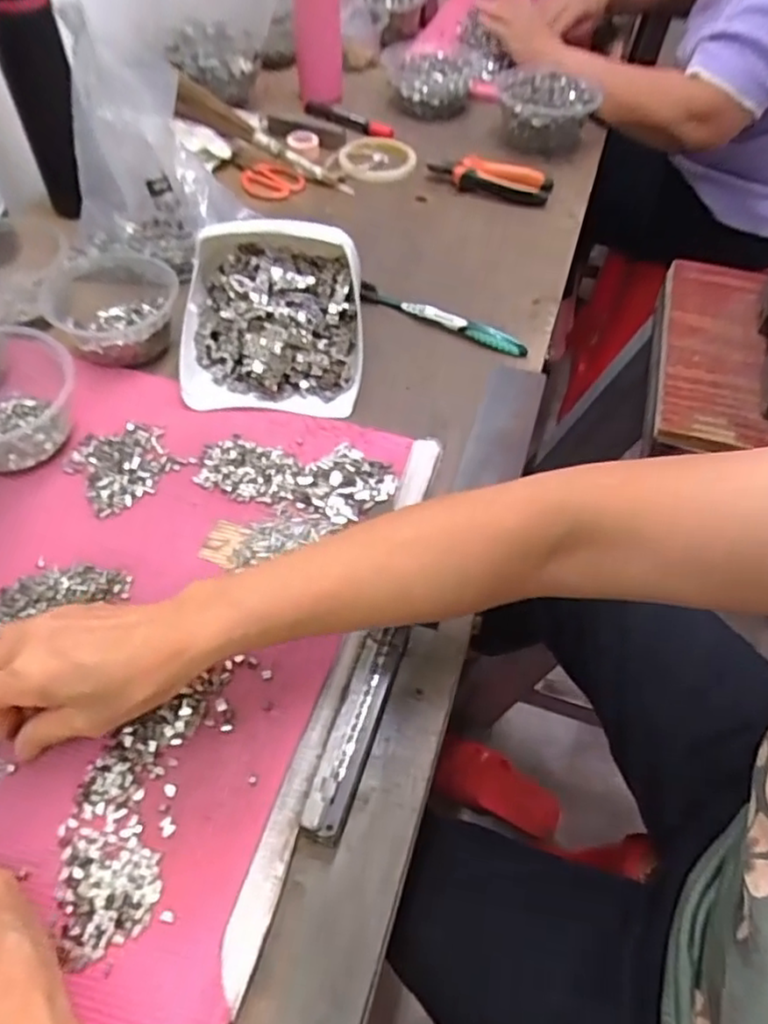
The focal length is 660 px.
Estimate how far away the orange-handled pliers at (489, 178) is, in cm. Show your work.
Opposite edges: (426, 164), (551, 191)
Physical size across the line of sight ≈ 15.6 cm
Size in the image = √((551 - 426)² + (191 - 164)²) = 128 px
Distance from the camera = focal length · physical size / size in the image = 660 · 15.6 / 128 = 80.4 cm
